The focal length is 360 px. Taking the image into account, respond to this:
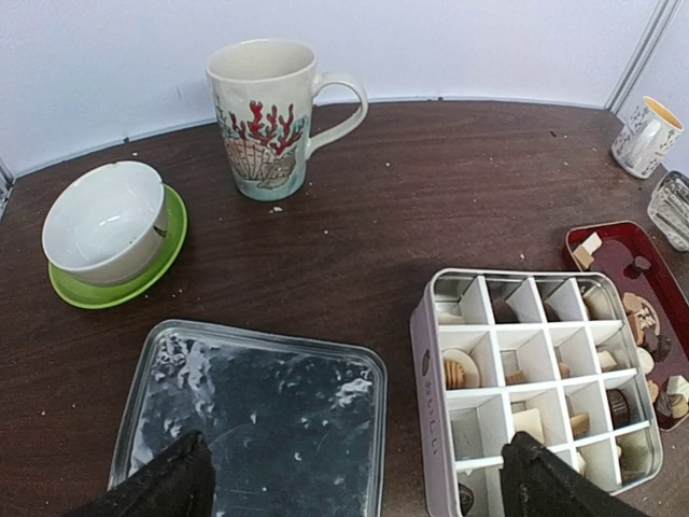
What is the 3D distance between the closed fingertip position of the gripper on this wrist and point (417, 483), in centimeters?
16.7

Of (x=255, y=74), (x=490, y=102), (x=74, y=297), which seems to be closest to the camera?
(x=74, y=297)

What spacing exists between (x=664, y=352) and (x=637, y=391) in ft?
0.366

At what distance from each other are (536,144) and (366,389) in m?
0.434

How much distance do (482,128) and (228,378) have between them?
453mm

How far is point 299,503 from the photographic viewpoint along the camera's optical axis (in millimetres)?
207

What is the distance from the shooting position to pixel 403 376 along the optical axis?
0.874 feet

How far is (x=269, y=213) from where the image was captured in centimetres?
34.2

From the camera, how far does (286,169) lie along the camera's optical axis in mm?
323

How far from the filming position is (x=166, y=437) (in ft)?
0.719

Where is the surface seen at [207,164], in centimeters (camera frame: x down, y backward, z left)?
(-11.8, -37.4, 16.5)

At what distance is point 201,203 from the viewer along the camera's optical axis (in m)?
0.342

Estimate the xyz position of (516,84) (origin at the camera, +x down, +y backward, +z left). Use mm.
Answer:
(-330, -546, -291)

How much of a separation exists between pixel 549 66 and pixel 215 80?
59.1cm

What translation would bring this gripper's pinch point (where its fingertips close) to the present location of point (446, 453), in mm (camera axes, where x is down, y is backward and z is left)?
(57, -100, -54)

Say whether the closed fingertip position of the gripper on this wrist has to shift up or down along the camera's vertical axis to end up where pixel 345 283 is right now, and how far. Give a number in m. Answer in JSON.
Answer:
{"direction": "up", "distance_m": 0.040}

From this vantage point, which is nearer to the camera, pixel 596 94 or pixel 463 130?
pixel 463 130

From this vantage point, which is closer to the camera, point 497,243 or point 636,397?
point 636,397

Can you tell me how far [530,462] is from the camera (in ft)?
0.247

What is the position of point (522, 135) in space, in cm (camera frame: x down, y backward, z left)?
(-20.0, -47.8, -25.3)

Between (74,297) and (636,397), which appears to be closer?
(636,397)

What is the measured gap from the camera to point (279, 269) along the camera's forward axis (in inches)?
12.14

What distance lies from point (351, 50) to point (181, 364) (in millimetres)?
428

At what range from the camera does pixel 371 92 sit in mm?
496

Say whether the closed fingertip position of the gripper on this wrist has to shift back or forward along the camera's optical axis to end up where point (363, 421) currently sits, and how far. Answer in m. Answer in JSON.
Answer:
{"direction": "forward", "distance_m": 0.151}

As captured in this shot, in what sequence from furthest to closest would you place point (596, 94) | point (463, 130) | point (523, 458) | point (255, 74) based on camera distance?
point (596, 94) → point (463, 130) → point (255, 74) → point (523, 458)

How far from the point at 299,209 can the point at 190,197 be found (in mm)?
118
